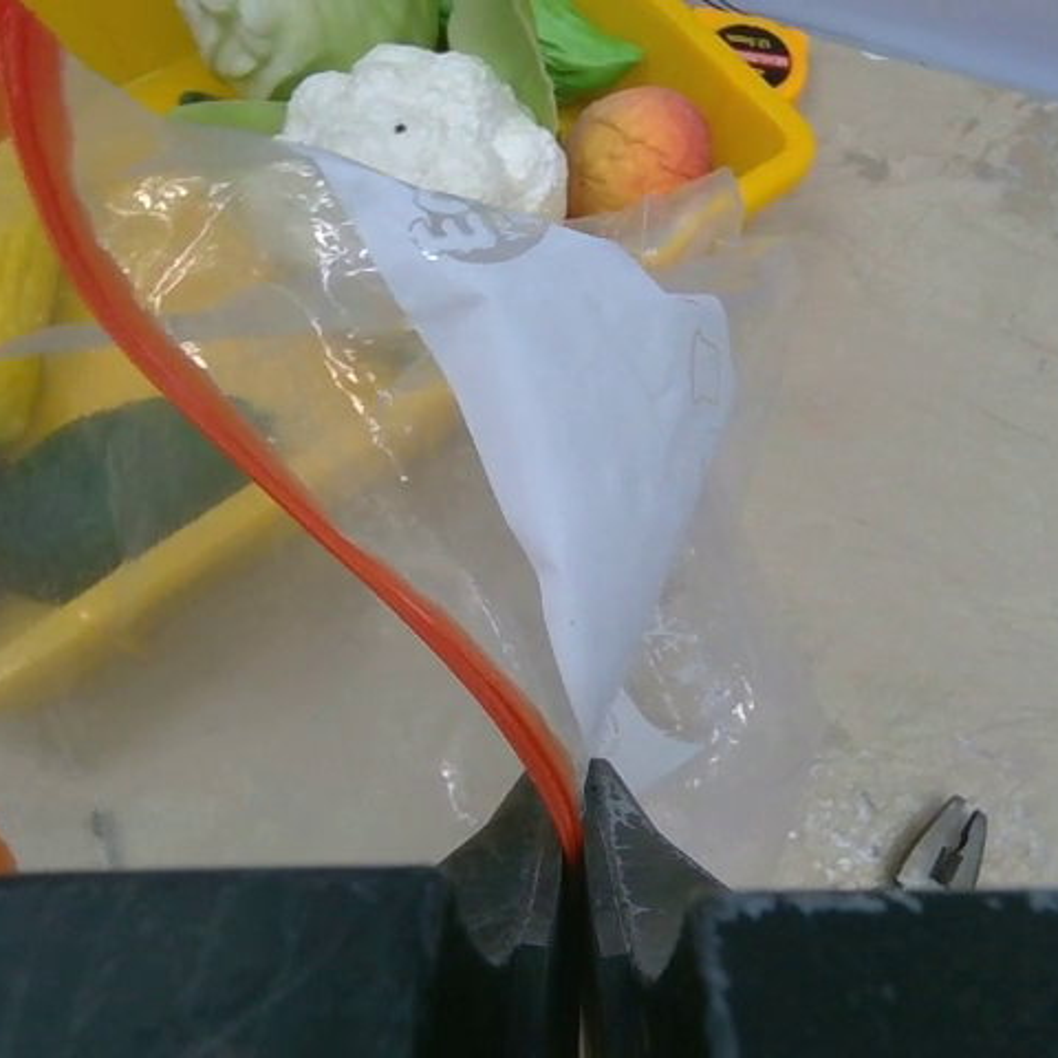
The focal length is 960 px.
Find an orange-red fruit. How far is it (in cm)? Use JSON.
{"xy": [638, 144], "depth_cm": 35.6}
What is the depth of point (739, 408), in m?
0.392
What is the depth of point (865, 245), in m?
0.426
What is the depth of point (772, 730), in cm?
34.9
